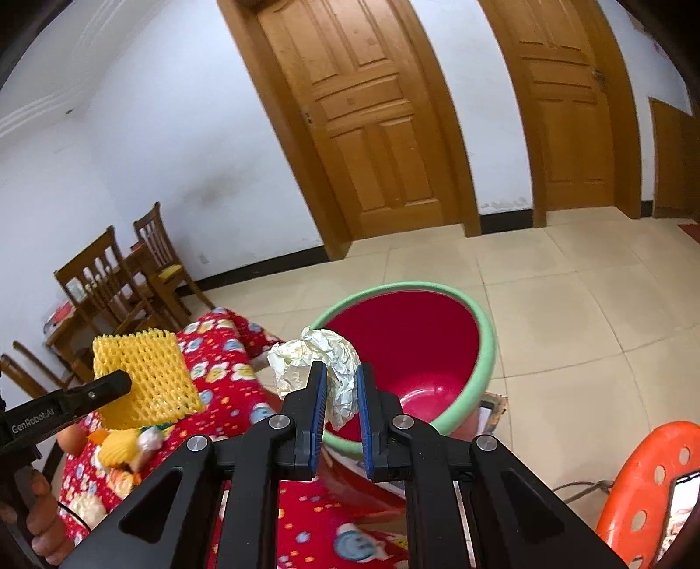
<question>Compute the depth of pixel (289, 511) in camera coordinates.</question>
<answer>6.1 inches.</answer>
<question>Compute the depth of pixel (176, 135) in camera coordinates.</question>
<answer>54.8 inches.</answer>
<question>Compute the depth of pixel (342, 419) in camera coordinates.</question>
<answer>4.6 inches.</answer>
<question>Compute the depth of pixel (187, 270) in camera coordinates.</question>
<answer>87.0 inches.</answer>
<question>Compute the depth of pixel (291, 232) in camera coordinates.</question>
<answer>68.6 inches.</answer>
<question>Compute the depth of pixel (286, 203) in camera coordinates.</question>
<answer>63.5 inches.</answer>
